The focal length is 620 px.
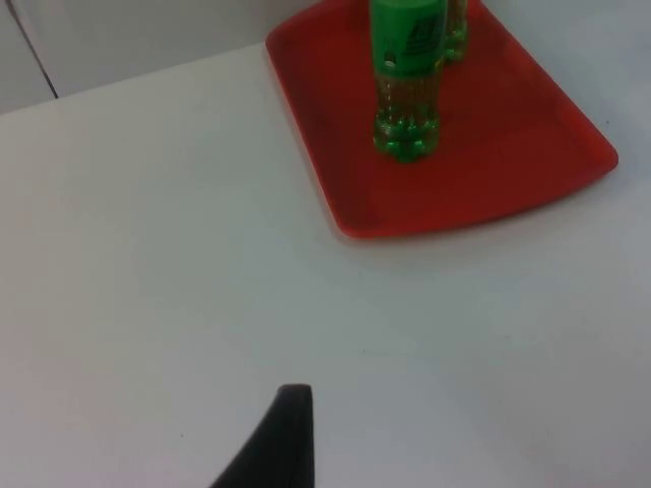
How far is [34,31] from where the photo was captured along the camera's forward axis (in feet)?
2.106

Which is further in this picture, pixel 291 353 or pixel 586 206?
pixel 586 206

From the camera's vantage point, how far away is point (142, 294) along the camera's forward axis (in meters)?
0.517

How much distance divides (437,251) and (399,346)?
0.319 feet

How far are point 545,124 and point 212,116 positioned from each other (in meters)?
0.338

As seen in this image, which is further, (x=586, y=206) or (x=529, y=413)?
(x=586, y=206)

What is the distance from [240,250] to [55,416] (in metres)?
0.190

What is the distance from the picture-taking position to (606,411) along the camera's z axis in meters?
0.418

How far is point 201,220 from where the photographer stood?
56.6 centimetres

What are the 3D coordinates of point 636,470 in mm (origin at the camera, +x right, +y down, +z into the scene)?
(191, 134, 392)

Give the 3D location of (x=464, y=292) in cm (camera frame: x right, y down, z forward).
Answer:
(10.6, 2.9, 49.0)

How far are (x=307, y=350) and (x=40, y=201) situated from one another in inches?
12.42

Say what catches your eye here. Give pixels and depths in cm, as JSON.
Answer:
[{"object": "tray", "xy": [488, 172], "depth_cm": 56.7}]

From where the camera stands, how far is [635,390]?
0.425 m

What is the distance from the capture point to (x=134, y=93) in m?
0.703

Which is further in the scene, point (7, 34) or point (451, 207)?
point (7, 34)

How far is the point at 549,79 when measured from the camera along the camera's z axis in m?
0.628

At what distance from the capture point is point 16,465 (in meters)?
0.431
